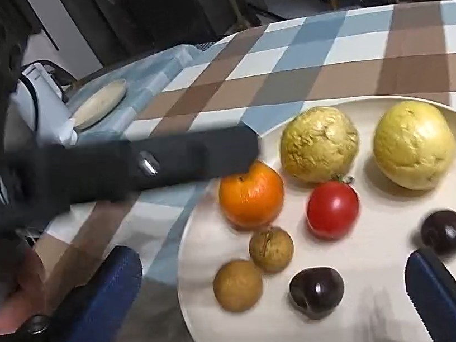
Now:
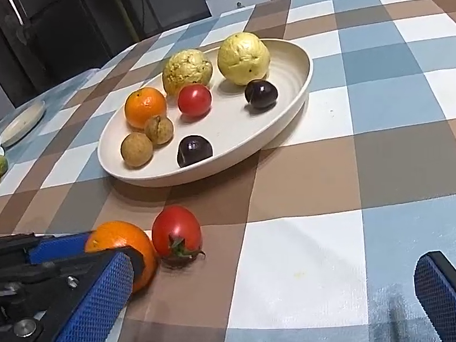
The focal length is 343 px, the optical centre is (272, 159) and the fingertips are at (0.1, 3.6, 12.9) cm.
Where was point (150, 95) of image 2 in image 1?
[260, 179]
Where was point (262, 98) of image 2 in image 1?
[451, 244]
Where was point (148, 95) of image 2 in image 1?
[258, 181]
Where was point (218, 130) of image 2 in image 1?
[367, 264]
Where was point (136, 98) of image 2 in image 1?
[237, 186]
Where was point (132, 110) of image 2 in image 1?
[231, 204]
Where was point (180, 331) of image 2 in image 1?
out of view
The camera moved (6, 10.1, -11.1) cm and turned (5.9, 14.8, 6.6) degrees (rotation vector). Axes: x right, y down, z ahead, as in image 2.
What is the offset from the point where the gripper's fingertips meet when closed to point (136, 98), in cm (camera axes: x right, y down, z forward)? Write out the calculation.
In image 1: (237, 186)
Lens distortion: noticeable, but triangulation still works here
Without the rotation = (237, 186) rotated by (-5.9, -14.8, -6.6) degrees = (148, 234)
Disparity in y = 234 − 98 = 136 px
Pixels from centre = 234 − 159 = 75 px
Depth = (focal length × move down − pixels from centre × move ahead) / disparity = (343 × 10.1 − 75 × (-11.1)) / 136 = (3464.3 − (-832.5)) / 136 = 4296.8 / 136 = 31.6 cm
Right of the camera ≈ -13.5 cm
Down from the camera ≈ -6.0 cm
Offset = (right, down, depth) − fingertips = (-13.5, -6.0, 31.6) − (0.1, 3.6, 12.9) = (-13.6, -9.6, 18.7) cm
Would the fingertips close on that exact spot? no
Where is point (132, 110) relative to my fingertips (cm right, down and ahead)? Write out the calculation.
In image 1: (231, 204)
Lens distortion: noticeable, but triangulation still works here
Without the rotation = (231, 204) rotated by (-5.9, -14.8, -6.6) degrees = (143, 255)
Disparity in y = 255 − 110 = 145 px
Pixels from centre = 255 − 159 = 96 px
Depth = (focal length × move down − pixels from centre × move ahead) / disparity = (343 × 10.1 − 96 × (-11.1)) / 145 = (3464.3 − (-1065.6)) / 145 = 4529.9 / 145 = 31.2 cm
Right of the camera ≈ -13.7 cm
Down from the camera ≈ -4.8 cm
Offset = (right, down, depth) − fingertips = (-13.7, -4.8, 31.2) − (0.1, 3.6, 12.9) = (-13.8, -8.4, 18.3) cm
Would the fingertips close on that exact spot? no
